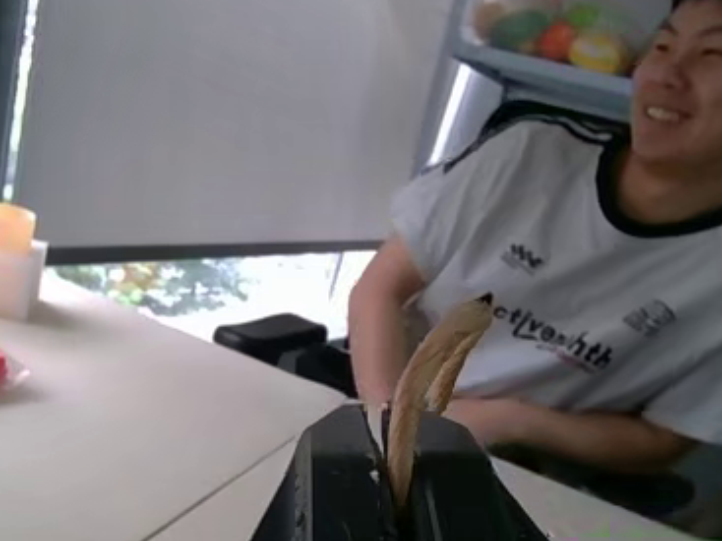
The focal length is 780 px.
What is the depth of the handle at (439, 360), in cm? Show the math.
Real span ≈ 2.0 cm
Opposite edges: (387, 472), (468, 301)
Span in pixels = sqrt((468 - 387)^2 + (472 - 301)^2) = 189 px
Depth = focal length * real span / span in pixels = 780 * 2.0 / 189 = 8.3 cm
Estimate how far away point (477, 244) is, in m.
0.901
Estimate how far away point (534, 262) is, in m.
0.888
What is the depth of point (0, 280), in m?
0.653
